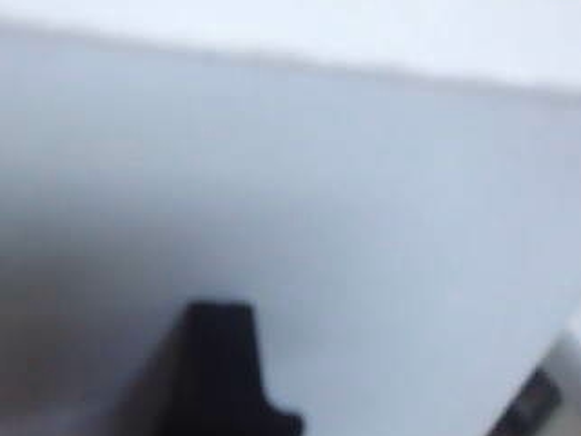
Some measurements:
1. I need to know which is nearer the camera, the spot at pixel (576,431) or the spot at pixel (68,155).
The spot at pixel (68,155)
2. Tell me the distance from the camera to the spot at pixel (353,260). No need to be exact. Say it as you would aloud.
Ten centimetres
3. Tell me the distance from the camera to the spot at pixel (255,120). No need to be exact. Say it as you would aloud.
Nine centimetres
4. distance from camera to the spot at pixel (423,20)? No need to be exact. Say it as you would aloud.
Nine centimetres
5. If you stretched a string from the spot at pixel (353,260) straight to the spot at pixel (68,155), how long would it be? No need to be exact. Say it as you would aloud.
Four centimetres
6. Tell me the distance from the viewpoint to the spot at pixel (514,91). No need to be exact. Say it as you would aloud.
Nine centimetres
